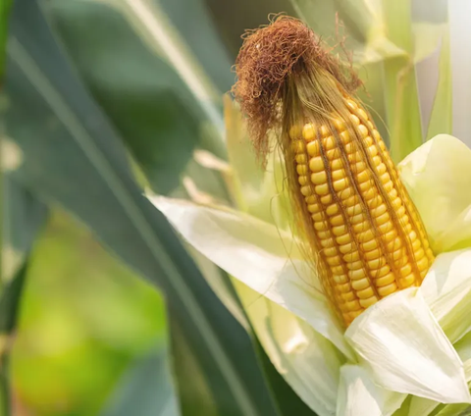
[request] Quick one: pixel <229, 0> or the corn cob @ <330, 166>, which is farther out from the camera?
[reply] Pixel <229, 0> is deeper.
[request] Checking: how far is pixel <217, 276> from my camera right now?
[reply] About 38.7cm.
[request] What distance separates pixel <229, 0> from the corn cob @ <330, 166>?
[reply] ~15.8cm
